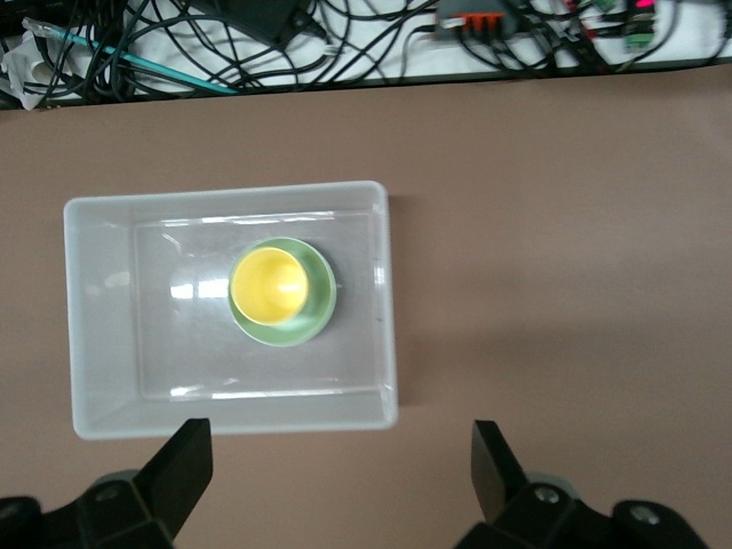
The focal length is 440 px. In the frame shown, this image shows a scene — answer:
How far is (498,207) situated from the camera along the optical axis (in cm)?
52.1

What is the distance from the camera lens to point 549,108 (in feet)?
1.71

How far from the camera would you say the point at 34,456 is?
533mm

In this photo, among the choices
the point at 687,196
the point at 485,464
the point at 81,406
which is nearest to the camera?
the point at 485,464

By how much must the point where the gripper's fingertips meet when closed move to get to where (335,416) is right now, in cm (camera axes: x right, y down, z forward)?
(-2.5, 7.9, 29.0)

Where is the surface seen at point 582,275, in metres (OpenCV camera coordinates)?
(0.250, -0.005, 0.519)

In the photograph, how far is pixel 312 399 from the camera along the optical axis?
515 millimetres

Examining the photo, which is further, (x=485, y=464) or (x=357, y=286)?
(x=357, y=286)

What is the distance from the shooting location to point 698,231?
516mm

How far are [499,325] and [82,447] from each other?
52.1 cm

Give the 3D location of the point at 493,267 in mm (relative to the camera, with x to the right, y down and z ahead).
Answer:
(146, -15, 521)

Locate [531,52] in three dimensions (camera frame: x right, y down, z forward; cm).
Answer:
(19.1, -26.9, 52.0)

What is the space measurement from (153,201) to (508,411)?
45.5 centimetres

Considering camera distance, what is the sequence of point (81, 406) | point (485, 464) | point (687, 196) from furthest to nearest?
point (687, 196) > point (81, 406) > point (485, 464)

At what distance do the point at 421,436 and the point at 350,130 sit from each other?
0.37 m

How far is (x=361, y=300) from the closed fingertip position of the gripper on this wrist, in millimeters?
363

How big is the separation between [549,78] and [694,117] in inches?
6.91

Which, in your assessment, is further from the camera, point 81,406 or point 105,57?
point 105,57

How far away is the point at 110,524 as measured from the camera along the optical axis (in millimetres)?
91

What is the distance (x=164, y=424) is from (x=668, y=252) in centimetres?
59.6

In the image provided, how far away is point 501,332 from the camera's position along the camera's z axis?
0.52 meters

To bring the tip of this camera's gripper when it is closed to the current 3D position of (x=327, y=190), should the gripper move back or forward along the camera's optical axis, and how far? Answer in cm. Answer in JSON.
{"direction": "forward", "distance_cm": 27.8}

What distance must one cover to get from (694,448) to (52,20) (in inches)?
35.95

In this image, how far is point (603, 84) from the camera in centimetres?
51.9

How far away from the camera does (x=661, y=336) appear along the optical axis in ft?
1.69

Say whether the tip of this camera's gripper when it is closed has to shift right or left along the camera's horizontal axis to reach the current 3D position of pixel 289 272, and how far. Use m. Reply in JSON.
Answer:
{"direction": "left", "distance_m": 0.071}

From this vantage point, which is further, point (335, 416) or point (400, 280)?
point (400, 280)
